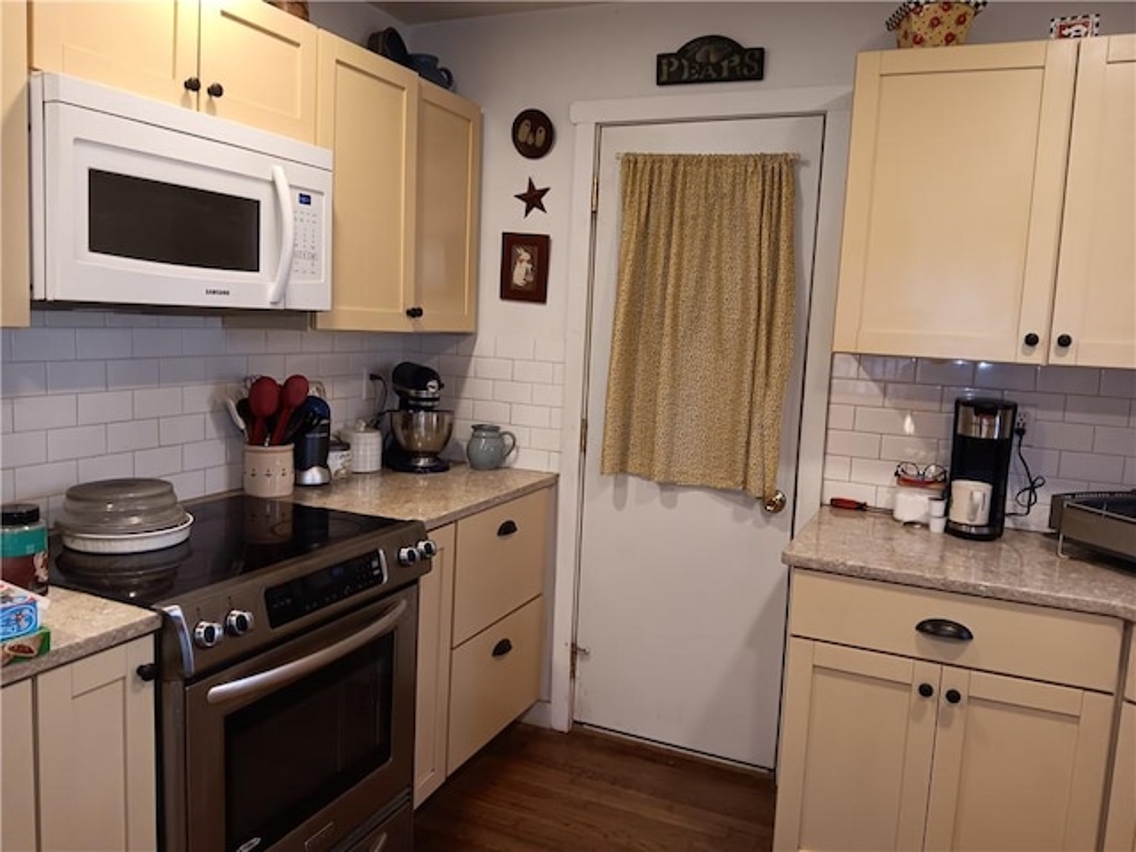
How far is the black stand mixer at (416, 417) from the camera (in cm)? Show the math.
Edge pixels: (424, 365), (416, 472)
Physical size ≈ 36.1 cm
Size in pixels = √((424 − 416)² + (472 − 365)²) = 107 px
Focal length ≈ 920 px
Distance from the camera = focal length × physical size / size in pixels = 920 × 36.1 / 107 = 310.4 cm
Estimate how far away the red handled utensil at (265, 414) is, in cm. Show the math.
Edge pixels: (265, 375), (261, 445)
Physical size ≈ 19.2 cm
Size in pixels = √((265 − 261)² + (445 − 375)²) = 70 px
Distance from the camera = focal length × physical size / size in pixels = 920 × 19.2 / 70 = 252.3 cm
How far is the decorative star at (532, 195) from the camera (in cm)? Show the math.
Edge pixels: (528, 177), (528, 216)
Physical size ≈ 13.4 cm
Size in pixels = 216 − 177 = 39 px
Distance from the camera = focal length × physical size / size in pixels = 920 × 13.4 / 39 = 316.1 cm
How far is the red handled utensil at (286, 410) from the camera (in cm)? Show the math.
Edge pixels: (303, 375), (268, 444)
Physical size ≈ 21.6 cm
Size in pixels = √((303 − 268)² + (444 − 375)²) = 77 px
Distance from the camera = focal length × physical size / size in pixels = 920 × 21.6 / 77 = 258.1 cm
